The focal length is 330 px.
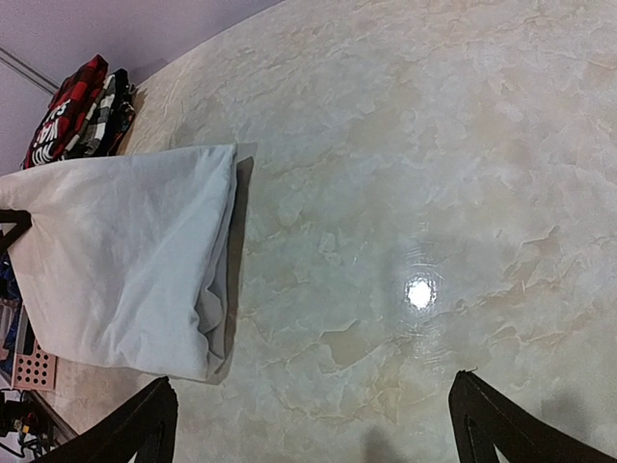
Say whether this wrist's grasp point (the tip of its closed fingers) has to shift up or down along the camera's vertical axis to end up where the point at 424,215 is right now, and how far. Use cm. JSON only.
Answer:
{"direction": "up", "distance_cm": 6.3}

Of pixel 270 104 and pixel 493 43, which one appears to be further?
pixel 270 104

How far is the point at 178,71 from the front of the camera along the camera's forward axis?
0.545 metres

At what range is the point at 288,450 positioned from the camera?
0.202 meters

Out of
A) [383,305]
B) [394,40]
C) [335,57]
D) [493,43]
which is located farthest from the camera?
[335,57]

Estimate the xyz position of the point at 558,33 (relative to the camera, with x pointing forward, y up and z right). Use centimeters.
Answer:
(20.8, 18.4, 23.3)

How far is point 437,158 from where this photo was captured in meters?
0.231

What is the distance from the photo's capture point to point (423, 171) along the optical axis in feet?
0.765

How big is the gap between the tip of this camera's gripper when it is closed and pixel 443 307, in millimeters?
130

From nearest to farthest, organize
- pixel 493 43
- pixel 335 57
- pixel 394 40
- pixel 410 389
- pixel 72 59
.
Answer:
pixel 410 389 < pixel 493 43 < pixel 394 40 < pixel 335 57 < pixel 72 59

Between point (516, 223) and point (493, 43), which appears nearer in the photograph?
point (516, 223)

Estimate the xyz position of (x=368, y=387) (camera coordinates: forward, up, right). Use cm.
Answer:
(19.6, -10.2, 3.8)

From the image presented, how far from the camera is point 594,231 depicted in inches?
6.14

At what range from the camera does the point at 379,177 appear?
25.0cm

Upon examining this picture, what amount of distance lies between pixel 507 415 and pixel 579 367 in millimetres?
136

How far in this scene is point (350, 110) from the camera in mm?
290

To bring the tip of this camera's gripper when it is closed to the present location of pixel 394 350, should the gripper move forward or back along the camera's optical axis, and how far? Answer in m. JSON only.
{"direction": "forward", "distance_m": 0.105}

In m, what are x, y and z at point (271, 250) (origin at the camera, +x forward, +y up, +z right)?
(0.275, -0.017, -0.033)

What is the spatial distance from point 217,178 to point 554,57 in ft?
1.088

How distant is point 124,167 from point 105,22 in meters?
0.523

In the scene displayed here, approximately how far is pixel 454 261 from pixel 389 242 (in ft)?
0.158

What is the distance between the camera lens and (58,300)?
251mm

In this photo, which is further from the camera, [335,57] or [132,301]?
[335,57]

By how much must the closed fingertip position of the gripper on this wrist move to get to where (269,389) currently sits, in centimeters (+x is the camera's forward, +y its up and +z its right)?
(13.6, -6.8, -3.2)

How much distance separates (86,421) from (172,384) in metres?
0.218

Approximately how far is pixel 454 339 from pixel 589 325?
8.8 centimetres

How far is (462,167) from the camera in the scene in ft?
0.717
